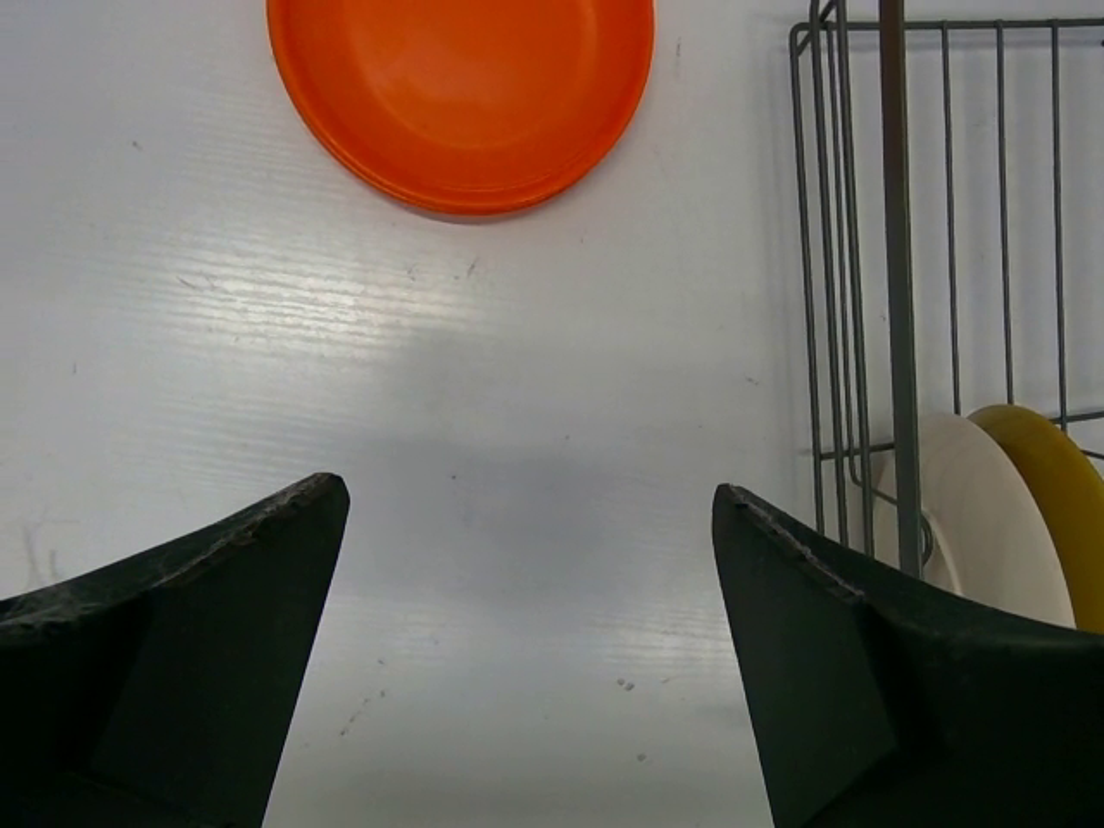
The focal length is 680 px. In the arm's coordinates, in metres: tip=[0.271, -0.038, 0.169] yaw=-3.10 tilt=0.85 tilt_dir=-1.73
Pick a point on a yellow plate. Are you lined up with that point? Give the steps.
Yellow plate: at (1056, 502)
Where the gripper would land if lowered vertically: (465, 438)
Gap right in the image ≈ 0.193 m
Gap up in the image ≈ -0.016 m
Image right, in the arm's axes = (cos(yaw), sin(yaw)) = (cos(-3.10), sin(-3.10)) = (-0.999, -0.042)
Image up, in the arm's axes = (-sin(yaw), cos(yaw)) = (0.042, -0.999)
Move = gap right × image right + gap up × image up = 0.193 × (-0.999, -0.042) + (-0.016) × (0.042, -0.999) = (-0.193, 0.008) m
Target = tip + move = (0.271, -0.038) + (-0.193, 0.008) = (0.078, -0.030) m
Length of the move = √((-0.193)² + 0.008²) = 0.193 m
Lined up (within 0.02 m)? 0.193 ≥ 0.02, so no
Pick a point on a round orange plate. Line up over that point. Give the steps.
Round orange plate: at (463, 87)
Where the gripper would land if lowered vertically: (465, 438)
Gap right in the image ≈ -0.001 m
Gap up in the image ≈ 0.148 m
Image right, in the arm's axes = (cos(yaw), sin(yaw)) = (cos(-3.10), sin(-3.10)) = (-0.999, -0.042)
Image up, in the arm's axes = (-sin(yaw), cos(yaw)) = (0.042, -0.999)
Move = gap right × image right + gap up × image up = -0.001 × (-0.999, -0.042) + 0.148 × (0.042, -0.999) = (0.007, -0.148) m
Target = tip + move = (0.271, -0.038) + (0.007, -0.148) = (0.278, -0.186) m
Length of the move = √(0.007² + (-0.148)²) = 0.148 m
Lined up already (within 0.02 m)? 0.148 ≥ 0.02, so no
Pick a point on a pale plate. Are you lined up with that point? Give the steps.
Pale plate: at (970, 518)
Where the gripper would land if lowered vertically: (465, 438)
Gap right in the image ≈ 0.167 m
Gap up in the image ≈ -0.022 m
Image right, in the arm's axes = (cos(yaw), sin(yaw)) = (cos(-3.10), sin(-3.10)) = (-0.999, -0.042)
Image up, in the arm's axes = (-sin(yaw), cos(yaw)) = (0.042, -0.999)
Move = gap right × image right + gap up × image up = 0.167 × (-0.999, -0.042) + (-0.022) × (0.042, -0.999) = (-0.168, 0.015) m
Target = tip + move = (0.271, -0.038) + (-0.168, 0.015) = (0.103, -0.023) m
Length of the move = √((-0.168)² + 0.015²) = 0.169 m
Lined up (within 0.02 m)? 0.169 ≥ 0.02, so no
